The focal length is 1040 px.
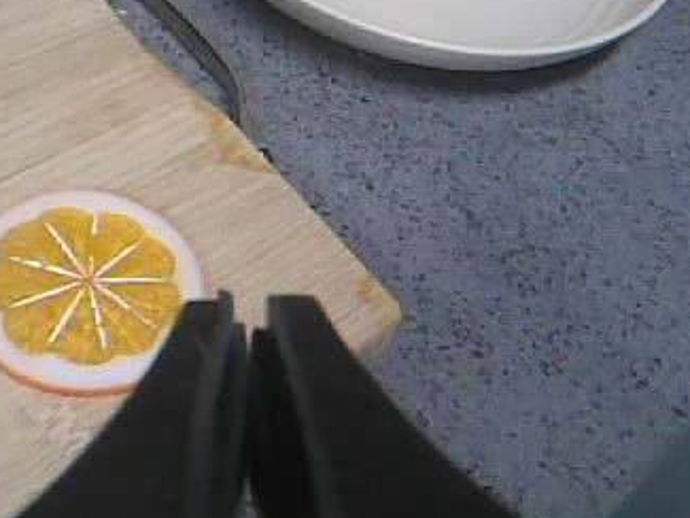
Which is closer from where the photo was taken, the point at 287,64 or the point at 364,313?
the point at 364,313

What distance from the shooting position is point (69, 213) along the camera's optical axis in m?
0.27

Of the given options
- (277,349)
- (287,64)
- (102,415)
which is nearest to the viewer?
(277,349)

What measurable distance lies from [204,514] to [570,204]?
273 mm

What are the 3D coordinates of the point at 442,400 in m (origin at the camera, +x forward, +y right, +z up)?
(0.287, 0.025, -0.037)

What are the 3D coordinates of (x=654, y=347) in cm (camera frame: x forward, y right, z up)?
(31.5, 8.8, -2.4)

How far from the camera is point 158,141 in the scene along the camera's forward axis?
290 millimetres

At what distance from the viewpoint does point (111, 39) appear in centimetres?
30.7

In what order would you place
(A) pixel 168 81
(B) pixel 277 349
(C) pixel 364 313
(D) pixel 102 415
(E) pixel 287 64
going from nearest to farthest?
(B) pixel 277 349 < (D) pixel 102 415 < (C) pixel 364 313 < (A) pixel 168 81 < (E) pixel 287 64

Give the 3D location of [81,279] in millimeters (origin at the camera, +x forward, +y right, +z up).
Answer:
(256, -65, -5)

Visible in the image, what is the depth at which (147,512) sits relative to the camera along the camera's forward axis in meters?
0.08

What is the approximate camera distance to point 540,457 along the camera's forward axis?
0.938 feet

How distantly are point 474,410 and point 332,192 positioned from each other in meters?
0.08

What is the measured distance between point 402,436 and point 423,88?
27.4 centimetres

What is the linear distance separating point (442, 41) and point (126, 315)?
0.548 ft

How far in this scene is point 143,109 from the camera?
0.967 feet

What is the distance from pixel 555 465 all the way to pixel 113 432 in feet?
0.70

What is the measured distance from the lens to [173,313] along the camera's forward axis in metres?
0.26

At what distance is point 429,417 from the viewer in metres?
0.28

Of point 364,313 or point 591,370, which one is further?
point 591,370

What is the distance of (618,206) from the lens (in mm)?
343

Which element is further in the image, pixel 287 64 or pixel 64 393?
pixel 287 64

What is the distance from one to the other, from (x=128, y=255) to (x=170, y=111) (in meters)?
0.05
